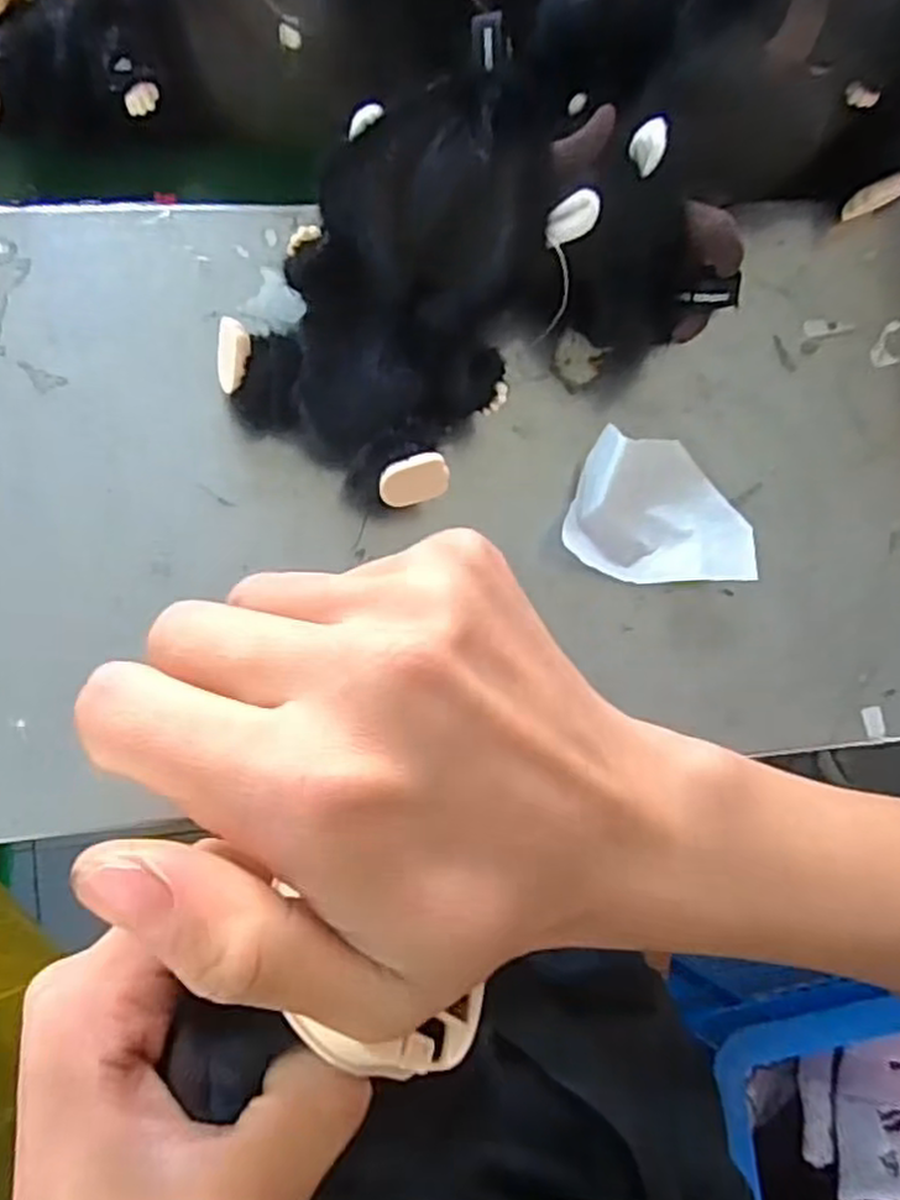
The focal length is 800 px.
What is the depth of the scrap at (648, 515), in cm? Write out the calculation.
Edges: (561, 531), (753, 531)
Actual size ~ 7.8 cm
Apparent size = 753 - 561 = 192 px
Distance from the camera = focal length * actual size / apparent size = 800 * 7.8 / 192 = 32.5 cm
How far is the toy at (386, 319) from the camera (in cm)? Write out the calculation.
Edges: (504, 70), (268, 435)
Actual size ~ 16.1 cm
Apparent size = sqrt((504 - 268)**2 + (435 - 70)**2) = 435 px
Distance from the camera = focal length * actual size / apparent size = 800 * 16.1 / 435 = 29.6 cm
